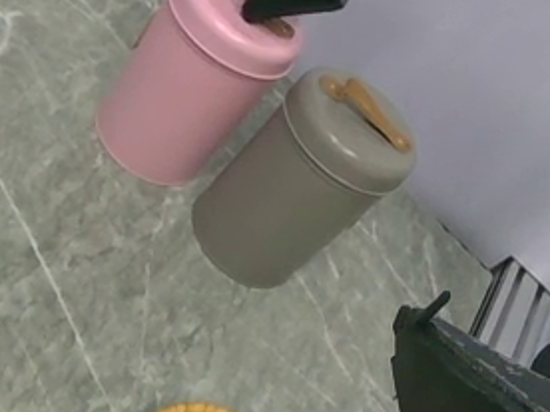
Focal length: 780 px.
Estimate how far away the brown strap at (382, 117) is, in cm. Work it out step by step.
Actual size ~ 7.6 cm
Opposite edges: (332, 77), (411, 141)
Size in pixels = sqrt((411 - 332)**2 + (141 - 77)**2) = 102 px
Depth = focal length * actual size / size in pixels = 780 * 7.6 / 102 = 58.1 cm
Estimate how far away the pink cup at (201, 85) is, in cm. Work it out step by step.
Actual size ~ 10.0 cm
Opposite edges: (143, 34), (242, 121)
Size in pixels = sqrt((242 - 143)**2 + (121 - 34)**2) = 132 px
Depth = focal length * actual size / size in pixels = 780 * 10.0 / 132 = 59.1 cm
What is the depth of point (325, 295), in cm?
68.9
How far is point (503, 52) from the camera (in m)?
0.781
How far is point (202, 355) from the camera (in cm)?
58.4
